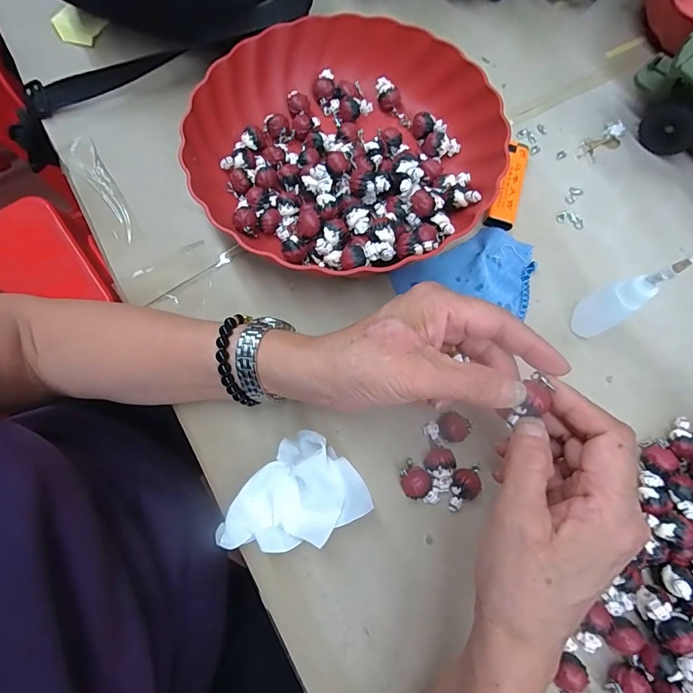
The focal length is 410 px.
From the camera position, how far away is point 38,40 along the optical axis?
15.35 inches

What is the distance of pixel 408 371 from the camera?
214mm

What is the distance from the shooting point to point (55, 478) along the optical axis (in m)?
0.233

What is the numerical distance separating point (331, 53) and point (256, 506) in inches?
15.16

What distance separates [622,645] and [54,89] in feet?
1.974

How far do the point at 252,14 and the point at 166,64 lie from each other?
0.091 meters

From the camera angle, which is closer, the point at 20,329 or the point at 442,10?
the point at 20,329

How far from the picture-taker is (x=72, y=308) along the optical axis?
11.04 inches

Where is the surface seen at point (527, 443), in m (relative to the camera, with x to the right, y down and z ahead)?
(0.093, 0.050, 0.212)

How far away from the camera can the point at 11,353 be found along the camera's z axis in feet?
0.846

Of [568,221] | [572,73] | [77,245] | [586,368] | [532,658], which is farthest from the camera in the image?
[77,245]

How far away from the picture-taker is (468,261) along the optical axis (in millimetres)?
332

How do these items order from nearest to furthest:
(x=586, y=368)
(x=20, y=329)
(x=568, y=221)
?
(x=20, y=329) → (x=586, y=368) → (x=568, y=221)

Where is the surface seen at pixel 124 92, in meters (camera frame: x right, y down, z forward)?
(-0.206, -0.236, 0.370)

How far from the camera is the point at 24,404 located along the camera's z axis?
0.900ft

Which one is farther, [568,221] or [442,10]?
[442,10]

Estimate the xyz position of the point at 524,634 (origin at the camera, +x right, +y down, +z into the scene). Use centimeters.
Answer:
(8.0, 13.1, 18.7)

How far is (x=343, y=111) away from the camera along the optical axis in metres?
0.359

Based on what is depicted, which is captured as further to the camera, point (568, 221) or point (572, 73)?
point (572, 73)

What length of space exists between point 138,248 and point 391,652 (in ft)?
1.158

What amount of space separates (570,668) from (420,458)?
0.476 feet

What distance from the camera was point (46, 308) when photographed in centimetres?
28.0

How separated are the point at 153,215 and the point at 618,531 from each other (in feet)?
1.260
